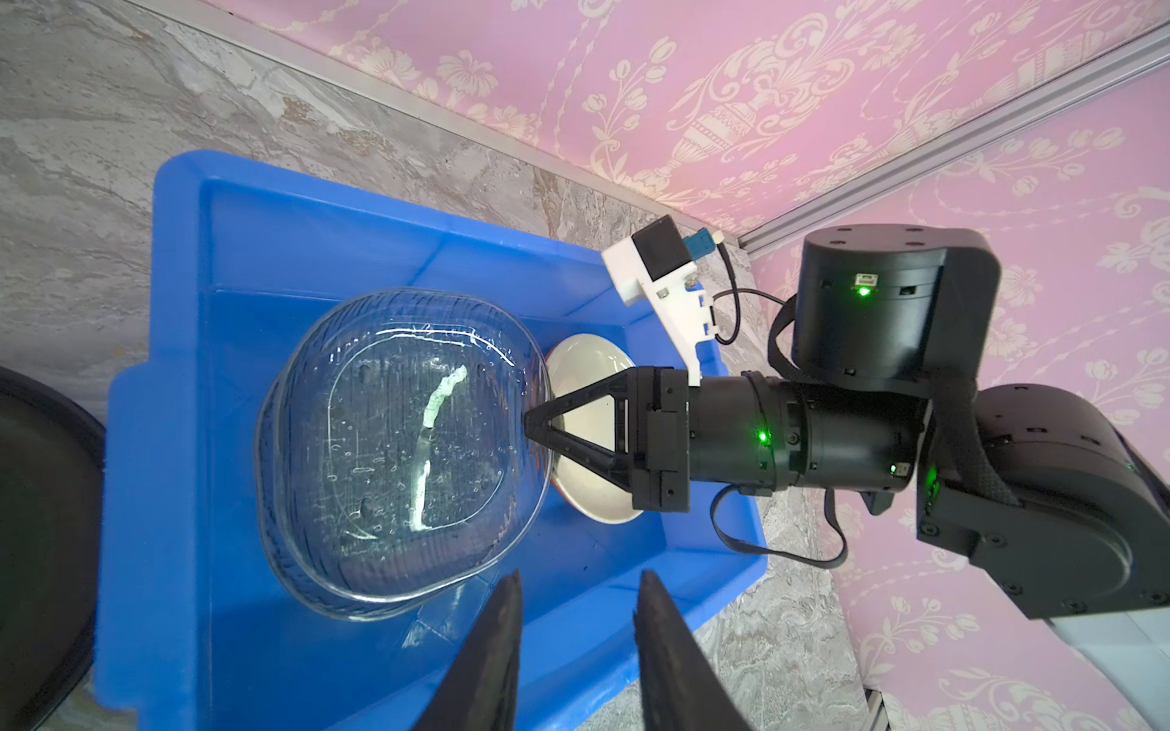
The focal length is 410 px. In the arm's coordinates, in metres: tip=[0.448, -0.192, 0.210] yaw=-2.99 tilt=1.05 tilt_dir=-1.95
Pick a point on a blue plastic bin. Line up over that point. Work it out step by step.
Blue plastic bin: at (245, 226)
Spot straight below the gripper: (374, 567)
Error right in the image ≈ -0.081 m
Error up in the image ≈ 0.130 m
Image right, in the arm's axes = (cos(yaw), sin(yaw)) = (cos(-2.99), sin(-2.99)) = (-0.989, -0.151)
Image up, in the arm's axes = (-sin(yaw), cos(yaw)) = (0.151, -0.989)
Move = error right × image right + error up × image up = -0.081 × (-0.989, -0.151) + 0.130 × (0.151, -0.989) = (0.100, -0.116) m
Goal = tip + move = (0.448, -0.192) + (0.100, -0.116) = (0.548, -0.308) m
Distance to move = √(0.100² + (-0.116)²) = 0.153 m
Lined up before the move (within 0.02 m)? 0.153 ≥ 0.02, so no
